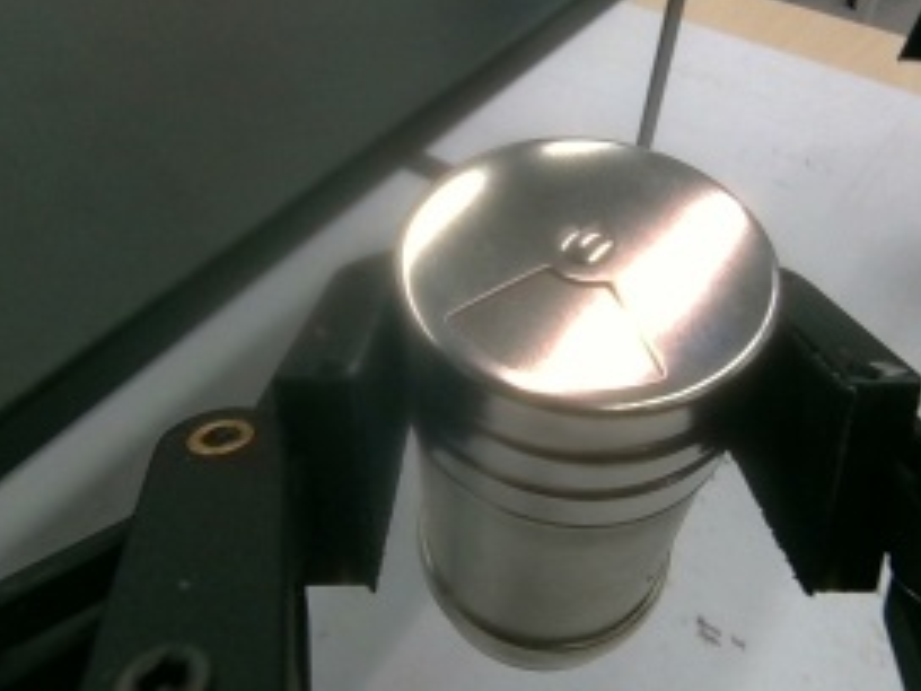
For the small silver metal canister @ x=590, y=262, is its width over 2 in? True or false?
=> False.
